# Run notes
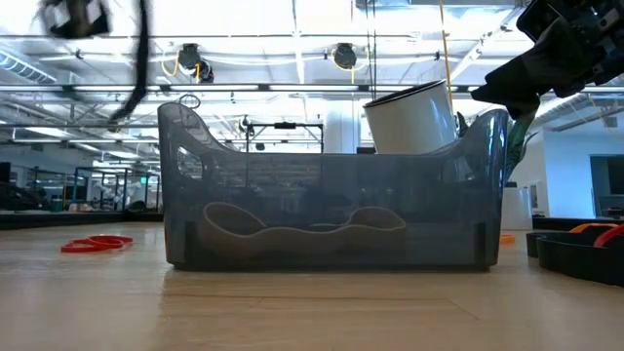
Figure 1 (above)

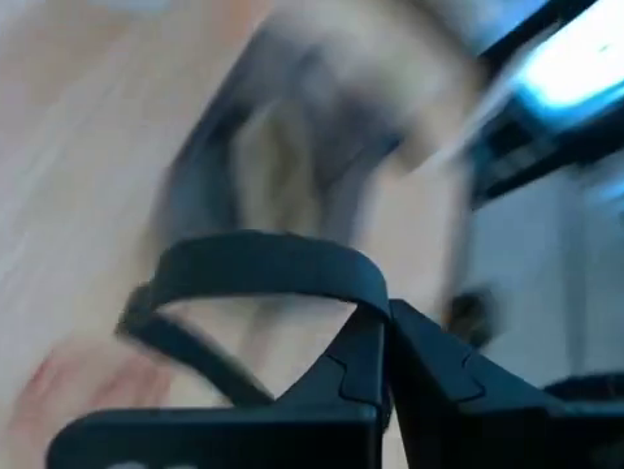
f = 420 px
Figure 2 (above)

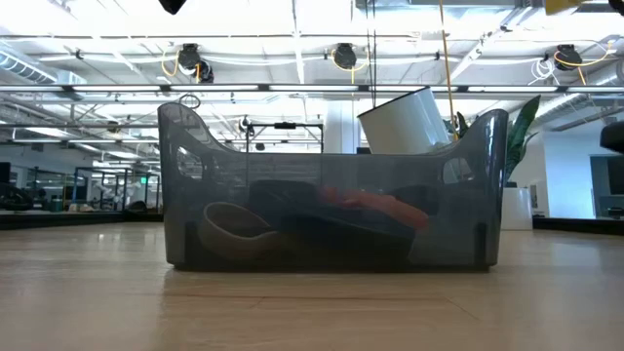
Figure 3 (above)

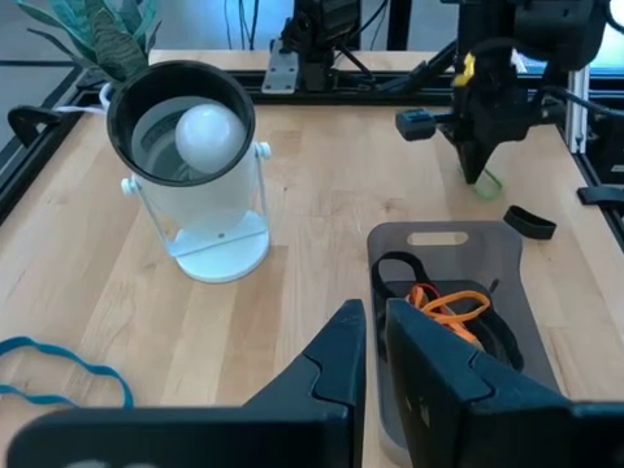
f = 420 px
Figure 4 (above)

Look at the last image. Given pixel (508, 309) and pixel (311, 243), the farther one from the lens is pixel (311, 243).
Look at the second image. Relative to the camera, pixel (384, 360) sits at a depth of 8.3 cm.
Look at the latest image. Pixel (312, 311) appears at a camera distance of 41.7 cm.
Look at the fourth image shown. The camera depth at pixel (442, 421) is 6.6 cm.
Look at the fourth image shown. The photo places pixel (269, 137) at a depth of 61.0 cm.
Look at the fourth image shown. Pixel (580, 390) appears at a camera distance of 35.1 cm.
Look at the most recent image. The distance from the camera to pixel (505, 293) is 38.8 cm.
